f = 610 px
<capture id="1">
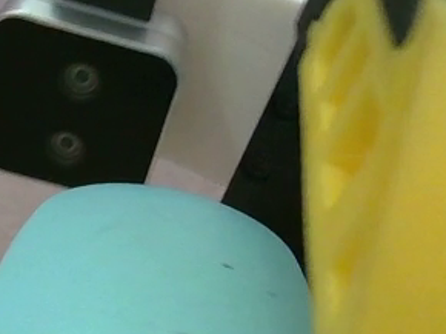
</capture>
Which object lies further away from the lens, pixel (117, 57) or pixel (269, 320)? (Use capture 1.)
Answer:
Pixel (117, 57)
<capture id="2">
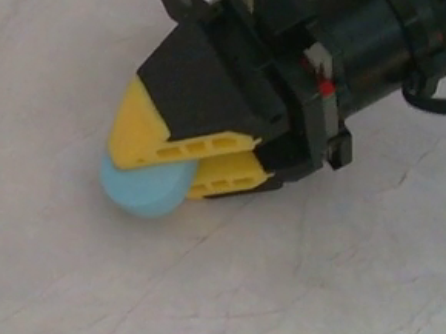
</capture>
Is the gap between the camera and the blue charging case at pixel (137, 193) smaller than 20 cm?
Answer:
No
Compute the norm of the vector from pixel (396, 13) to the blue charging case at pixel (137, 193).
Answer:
12.8 cm
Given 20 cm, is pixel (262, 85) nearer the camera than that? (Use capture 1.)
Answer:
Yes
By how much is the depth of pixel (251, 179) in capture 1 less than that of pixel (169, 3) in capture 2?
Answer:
19.2 cm
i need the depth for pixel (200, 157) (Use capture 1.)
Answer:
15.3 cm
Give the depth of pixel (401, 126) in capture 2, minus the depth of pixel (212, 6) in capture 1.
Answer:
24.0 cm
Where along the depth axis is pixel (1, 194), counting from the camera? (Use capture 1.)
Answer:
54.8 cm
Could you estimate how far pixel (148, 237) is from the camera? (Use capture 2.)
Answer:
28.9 cm
